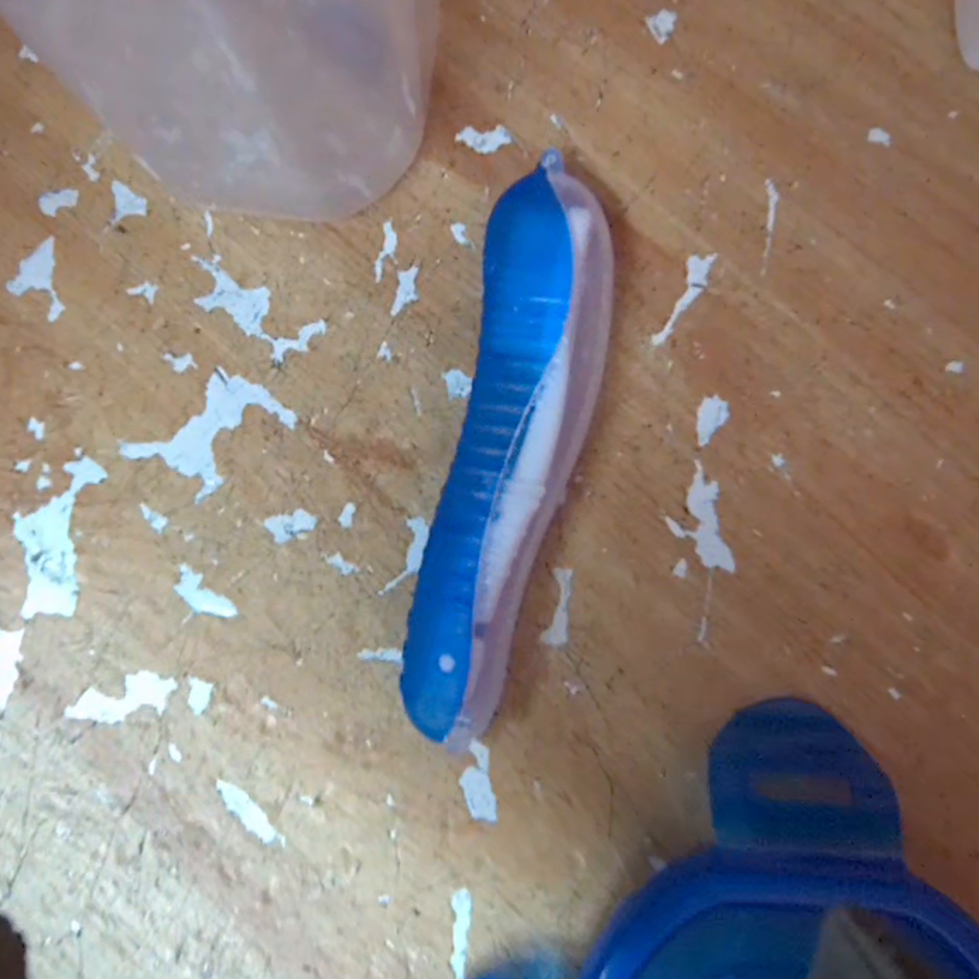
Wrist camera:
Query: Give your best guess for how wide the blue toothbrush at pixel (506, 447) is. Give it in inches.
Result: Maybe 1 in.
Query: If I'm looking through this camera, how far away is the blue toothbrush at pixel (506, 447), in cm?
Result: 18 cm, roughly.
